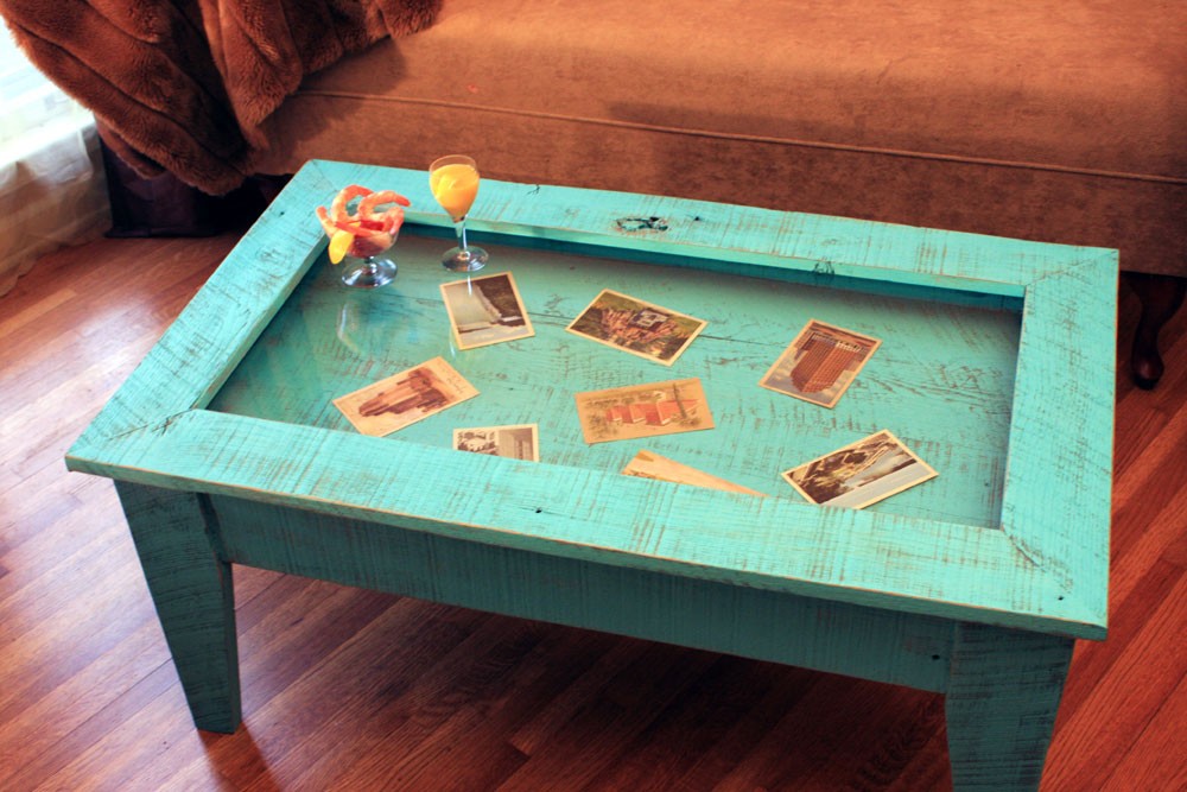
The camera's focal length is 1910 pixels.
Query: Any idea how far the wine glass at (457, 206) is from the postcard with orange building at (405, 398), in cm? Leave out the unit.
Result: 25.7
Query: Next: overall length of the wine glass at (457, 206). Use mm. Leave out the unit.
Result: 125
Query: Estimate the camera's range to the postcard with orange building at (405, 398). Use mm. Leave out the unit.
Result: 1893
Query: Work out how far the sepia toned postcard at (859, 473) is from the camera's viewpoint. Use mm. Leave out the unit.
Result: 1786
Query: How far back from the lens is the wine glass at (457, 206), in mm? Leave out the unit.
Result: 2043
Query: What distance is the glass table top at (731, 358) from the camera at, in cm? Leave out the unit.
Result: 193.6
